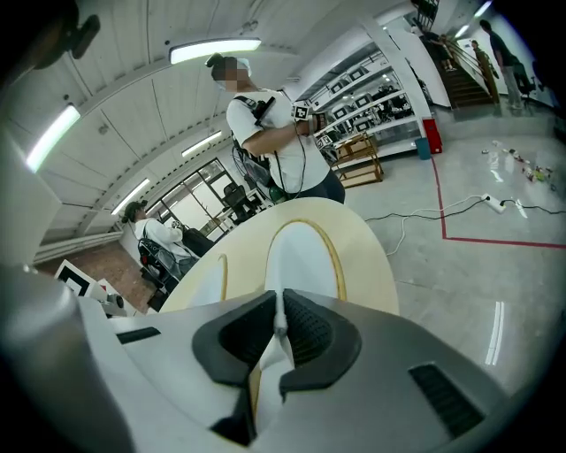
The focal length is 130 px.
Seen from the camera, of the spot at x=310, y=148 and the spot at x=376, y=182 the further one is the spot at x=376, y=182.
The range from the camera to the spot at x=234, y=194 is 2.6 m.
Weighing the spot at x=188, y=115 against the spot at x=285, y=187 for camera distance, the nearer is the spot at x=285, y=187.
The estimated distance from the spot at x=376, y=182 to the spot at x=285, y=187 is 1.6 m.
The range from the camera to the spot at x=349, y=151 is 2.2 m.
The spot at x=234, y=194 lies at a distance from the spot at x=188, y=115 of about 2.0 m.
